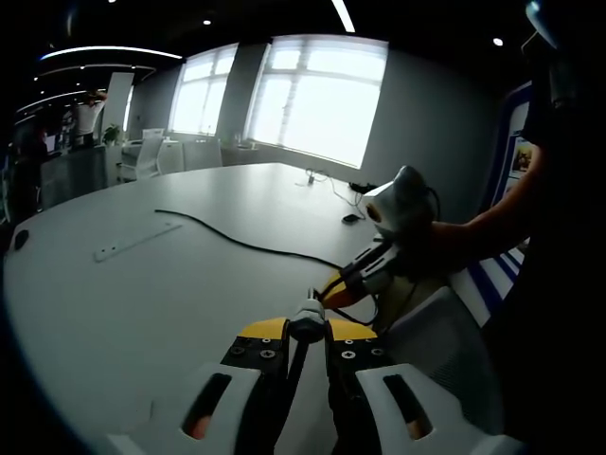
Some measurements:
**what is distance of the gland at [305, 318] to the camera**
11 cm.

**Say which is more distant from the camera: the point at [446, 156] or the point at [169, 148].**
The point at [169, 148] is the more distant one.

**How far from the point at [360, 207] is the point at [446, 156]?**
It's about 155 cm.

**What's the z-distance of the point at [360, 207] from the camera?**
Approximately 120 cm.

